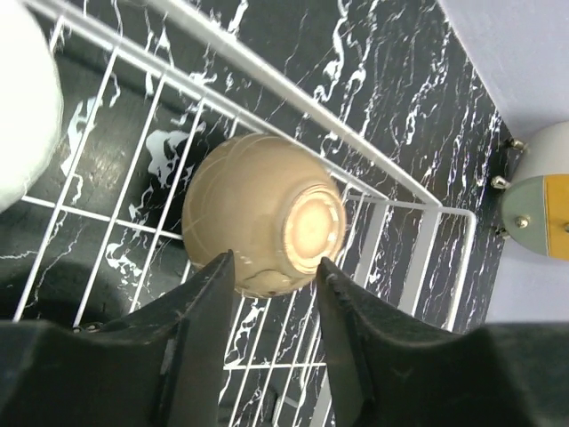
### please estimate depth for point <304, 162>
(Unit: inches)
8.2

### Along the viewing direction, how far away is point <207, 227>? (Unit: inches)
7.7

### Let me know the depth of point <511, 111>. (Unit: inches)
26.6

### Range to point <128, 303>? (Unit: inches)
9.5

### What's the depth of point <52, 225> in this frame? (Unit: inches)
7.7

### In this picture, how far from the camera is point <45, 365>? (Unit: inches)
1.3

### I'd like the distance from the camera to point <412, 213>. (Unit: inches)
19.7

